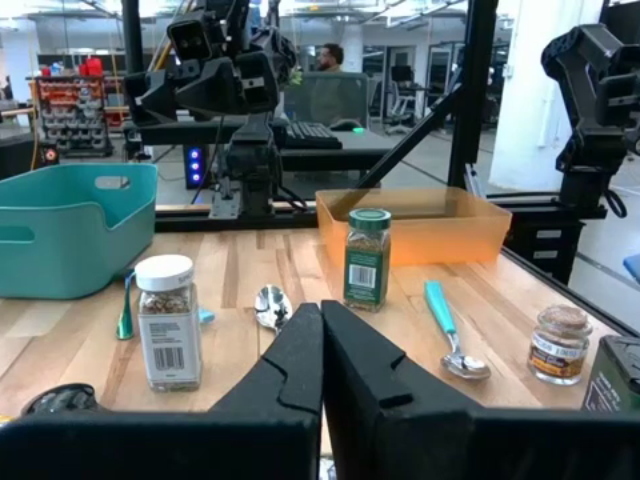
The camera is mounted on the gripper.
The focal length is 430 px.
Question: Suppose a robot must pull the spice jar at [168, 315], not push it, so it lines up with the image centre. Which side of the spice jar should the gripper hold, right or left? Answer in JSON.
Answer: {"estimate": "right"}

Question: Which way, right or left, should a helper shove the spice jar, as seen by the camera, so the gap between it and the gripper shrinks? Answer in JSON.
Answer: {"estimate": "right"}

Question: Suppose I mirror this picture across its vertical axis. Would the teal handle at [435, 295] then appear on the left or right? Answer in JSON.
Answer: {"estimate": "left"}

Question: To move the teal handle toward the frame edge it is already nearest, should the wrist yaw left or right? Answer in JSON.
Answer: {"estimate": "left"}

